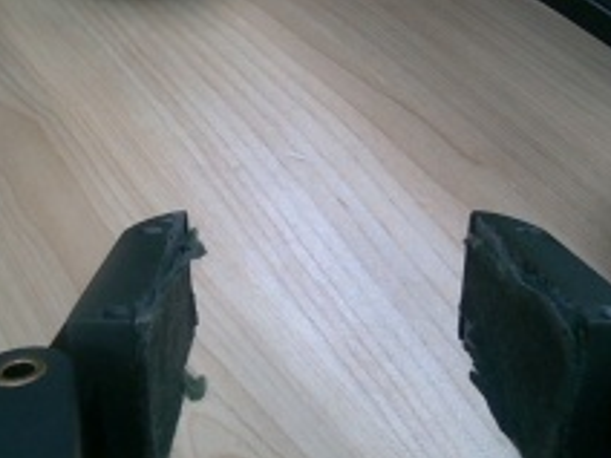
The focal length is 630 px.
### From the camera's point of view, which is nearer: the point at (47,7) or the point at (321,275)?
The point at (321,275) sits closer.

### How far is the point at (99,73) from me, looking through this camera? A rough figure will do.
The depth is 260 mm.

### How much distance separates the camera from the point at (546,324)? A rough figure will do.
About 78 mm.

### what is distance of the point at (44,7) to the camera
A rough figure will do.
It's 282 mm away.

